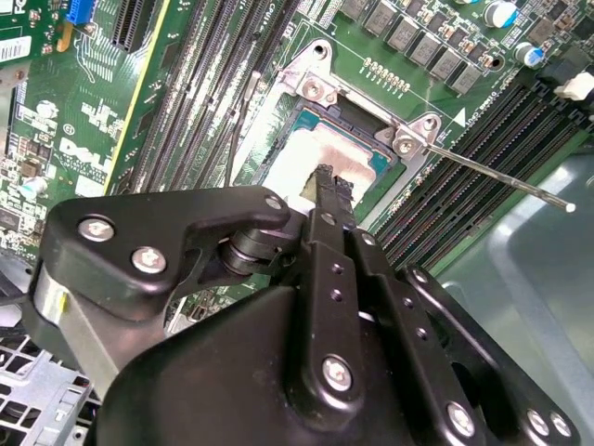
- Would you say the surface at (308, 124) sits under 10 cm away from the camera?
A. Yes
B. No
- B
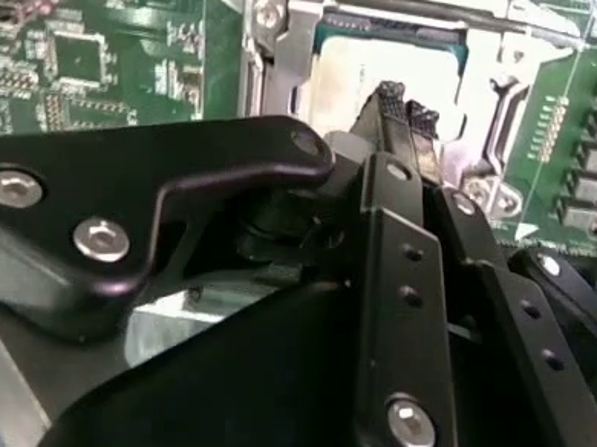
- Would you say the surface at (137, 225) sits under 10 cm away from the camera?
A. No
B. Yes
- B
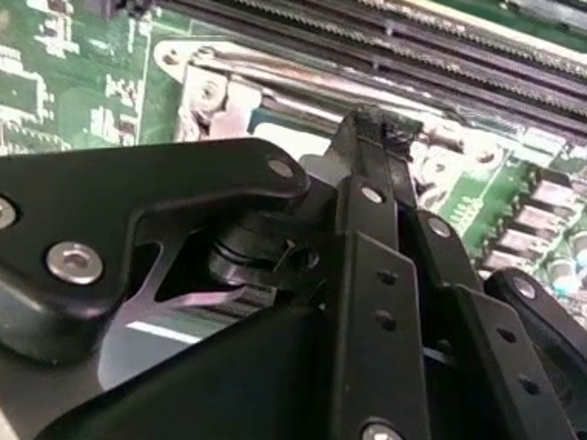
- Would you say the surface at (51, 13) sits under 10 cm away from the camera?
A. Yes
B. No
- B
